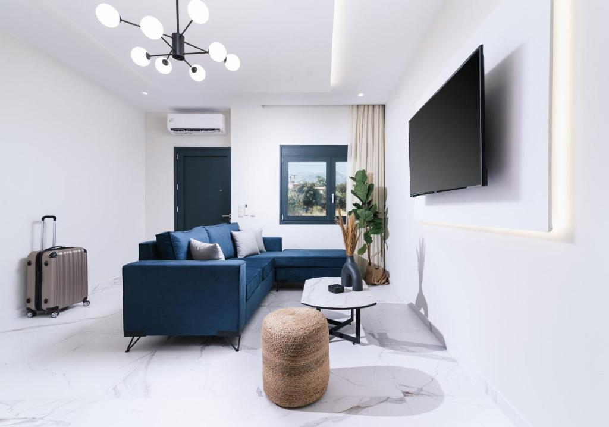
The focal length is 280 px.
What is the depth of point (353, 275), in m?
2.514
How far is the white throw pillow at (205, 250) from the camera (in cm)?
254.1
